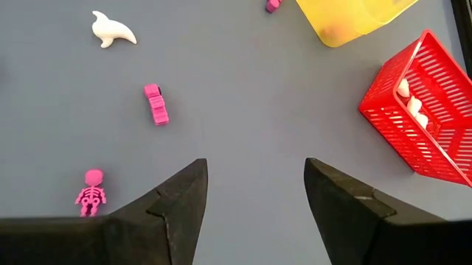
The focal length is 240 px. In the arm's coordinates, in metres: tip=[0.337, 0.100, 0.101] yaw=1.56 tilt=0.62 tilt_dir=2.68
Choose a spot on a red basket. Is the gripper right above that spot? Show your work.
Red basket: at (420, 110)
Where the gripper would land: (210, 176)
Gap right in the image ≈ 0.289 m
Gap up in the image ≈ 0.090 m
Image right, in the arm's axes = (cos(yaw), sin(yaw)) = (cos(1.56), sin(1.56)) = (0.011, 1.000)
Image up, in the arm's axes = (-sin(yaw), cos(yaw)) = (-1.000, 0.011)
Move = gap right × image right + gap up × image up = 0.289 × (0.011, 1.000) + 0.090 × (-1.000, 0.011) = (-0.087, 0.290) m
Goal = tip + move = (0.337, 0.100) + (-0.087, 0.290) = (0.250, 0.390) m
Distance to move = √((-0.087)² + 0.290²) = 0.303 m
Lined up (within 0.02 m)? 0.303 ≥ 0.02, so no
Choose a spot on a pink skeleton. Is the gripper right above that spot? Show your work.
Pink skeleton: at (91, 193)
Where the gripper would land: (210, 176)
Gap right in the image ≈ -0.087 m
Gap up in the image ≈ -0.013 m
Image right, in the arm's axes = (cos(yaw), sin(yaw)) = (cos(1.56), sin(1.56)) = (0.011, 1.000)
Image up, in the arm's axes = (-sin(yaw), cos(yaw)) = (-1.000, 0.011)
Move = gap right × image right + gap up × image up = -0.087 × (0.011, 1.000) + (-0.013) × (-1.000, 0.011) = (0.012, -0.087) m
Goal = tip + move = (0.337, 0.100) + (0.012, -0.087) = (0.349, 0.013) m
Distance to move = √(0.012² + (-0.087)²) = 0.088 m
Lined up (within 0.02 m)? 0.088 ≥ 0.02, so no
